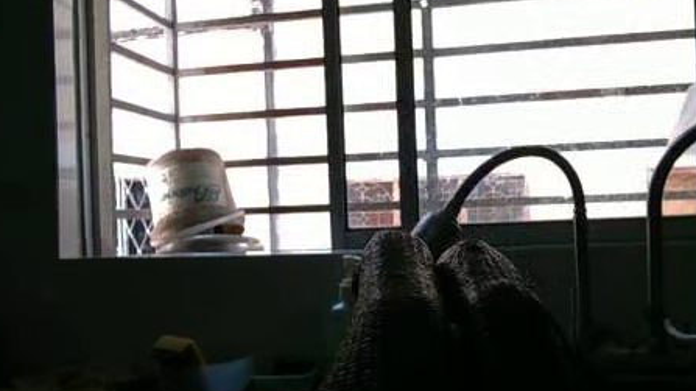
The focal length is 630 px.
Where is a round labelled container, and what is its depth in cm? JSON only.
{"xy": [192, 197], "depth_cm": 116.0}
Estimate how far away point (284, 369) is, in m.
0.88
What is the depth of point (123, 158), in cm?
113.2
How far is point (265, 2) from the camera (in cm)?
129.8
